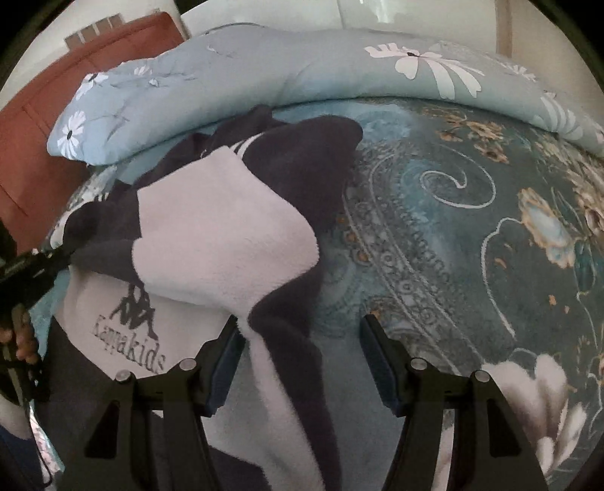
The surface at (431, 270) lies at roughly 12.9 centimeters from the camera.
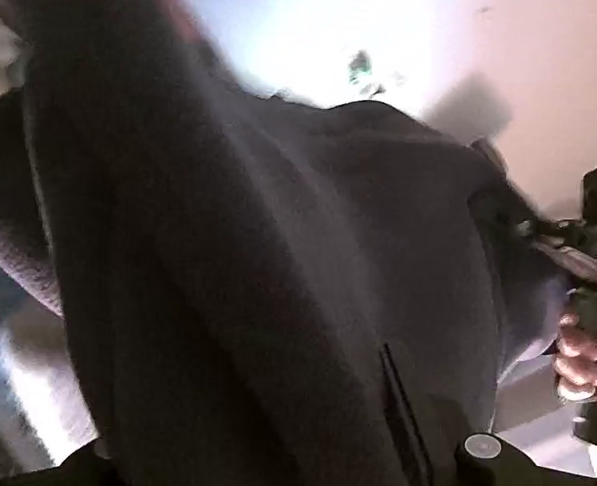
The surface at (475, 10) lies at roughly 153.9 centimeters from the camera.
